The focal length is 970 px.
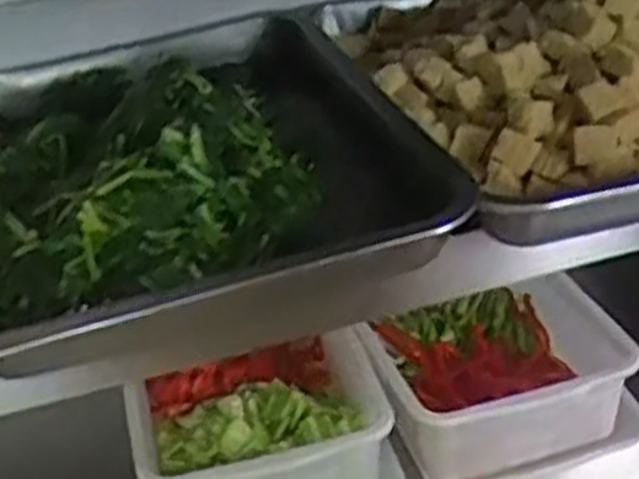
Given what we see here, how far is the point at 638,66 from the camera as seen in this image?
1.908ft

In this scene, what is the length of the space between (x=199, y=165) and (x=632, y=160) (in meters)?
0.258

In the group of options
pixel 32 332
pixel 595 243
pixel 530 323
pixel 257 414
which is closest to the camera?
pixel 32 332

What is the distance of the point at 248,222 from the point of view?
0.552 meters

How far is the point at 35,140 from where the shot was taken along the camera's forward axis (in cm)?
62.4

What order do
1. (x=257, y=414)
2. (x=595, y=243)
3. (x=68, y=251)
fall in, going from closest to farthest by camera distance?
(x=68, y=251) < (x=595, y=243) < (x=257, y=414)

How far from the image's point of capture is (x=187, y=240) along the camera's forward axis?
53.9cm

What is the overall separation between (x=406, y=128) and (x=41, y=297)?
0.748 feet

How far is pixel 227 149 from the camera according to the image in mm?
590

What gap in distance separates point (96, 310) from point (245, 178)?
0.121m

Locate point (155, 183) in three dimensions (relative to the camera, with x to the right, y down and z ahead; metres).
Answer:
(-0.090, -0.031, 0.537)

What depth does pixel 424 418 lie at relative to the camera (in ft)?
2.156

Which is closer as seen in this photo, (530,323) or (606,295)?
(606,295)

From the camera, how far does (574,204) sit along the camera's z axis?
20.86 inches

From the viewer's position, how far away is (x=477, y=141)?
0.575 m

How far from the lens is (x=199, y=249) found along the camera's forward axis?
0.522 metres

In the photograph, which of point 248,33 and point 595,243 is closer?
point 595,243

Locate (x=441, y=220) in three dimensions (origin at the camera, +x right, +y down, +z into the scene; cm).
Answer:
(6.4, -1.0, 50.8)

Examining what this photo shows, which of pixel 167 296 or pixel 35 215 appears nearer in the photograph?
pixel 167 296

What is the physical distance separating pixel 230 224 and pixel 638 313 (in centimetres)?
34.3

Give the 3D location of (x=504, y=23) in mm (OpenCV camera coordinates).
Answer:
(121, -141, 636)

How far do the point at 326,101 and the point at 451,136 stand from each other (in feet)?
0.432

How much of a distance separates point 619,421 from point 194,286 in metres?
0.389
